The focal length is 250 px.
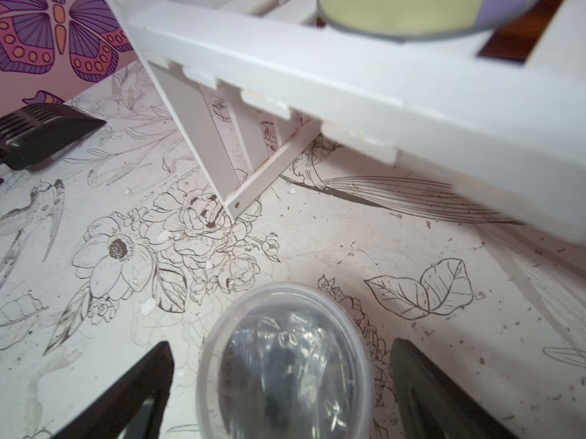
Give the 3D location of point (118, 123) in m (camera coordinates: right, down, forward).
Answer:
(-0.236, -0.122, 0.323)

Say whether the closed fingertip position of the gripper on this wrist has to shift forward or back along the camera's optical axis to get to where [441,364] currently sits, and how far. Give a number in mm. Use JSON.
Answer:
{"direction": "forward", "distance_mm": 49}

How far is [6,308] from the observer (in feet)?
0.652

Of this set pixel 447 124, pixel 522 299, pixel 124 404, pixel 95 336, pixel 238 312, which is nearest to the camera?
pixel 447 124

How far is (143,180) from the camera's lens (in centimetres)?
25.7

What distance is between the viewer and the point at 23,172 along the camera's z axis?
29.6 centimetres

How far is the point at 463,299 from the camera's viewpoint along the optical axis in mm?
161

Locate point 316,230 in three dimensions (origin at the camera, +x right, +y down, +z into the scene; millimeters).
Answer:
(18, 8, 200)

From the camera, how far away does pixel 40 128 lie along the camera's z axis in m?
0.278

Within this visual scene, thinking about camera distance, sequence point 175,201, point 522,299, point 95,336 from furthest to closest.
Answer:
point 175,201
point 95,336
point 522,299

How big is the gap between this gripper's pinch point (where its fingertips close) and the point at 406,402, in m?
0.044

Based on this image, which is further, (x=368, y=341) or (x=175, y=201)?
(x=175, y=201)

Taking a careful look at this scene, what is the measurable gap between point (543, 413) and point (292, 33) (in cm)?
19.6

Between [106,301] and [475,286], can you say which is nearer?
[475,286]

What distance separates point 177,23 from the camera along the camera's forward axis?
86 millimetres

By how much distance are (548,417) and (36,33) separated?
0.687 metres

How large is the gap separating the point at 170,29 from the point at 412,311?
183 mm

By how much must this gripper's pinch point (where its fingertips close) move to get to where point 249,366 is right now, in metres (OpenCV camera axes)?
(-0.015, 0.007, 0.006)

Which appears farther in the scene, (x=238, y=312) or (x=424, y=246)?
(x=424, y=246)

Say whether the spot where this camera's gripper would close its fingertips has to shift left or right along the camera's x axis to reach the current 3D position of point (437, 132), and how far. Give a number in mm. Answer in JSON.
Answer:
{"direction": "right", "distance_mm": 30}

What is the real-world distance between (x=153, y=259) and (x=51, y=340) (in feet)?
0.285

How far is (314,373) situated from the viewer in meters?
0.099

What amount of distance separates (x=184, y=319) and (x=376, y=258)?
144 millimetres

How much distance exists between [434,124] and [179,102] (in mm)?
131

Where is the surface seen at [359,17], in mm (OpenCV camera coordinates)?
(21, -60, 78)

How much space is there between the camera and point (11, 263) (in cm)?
22.3

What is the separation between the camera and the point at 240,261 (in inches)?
7.64
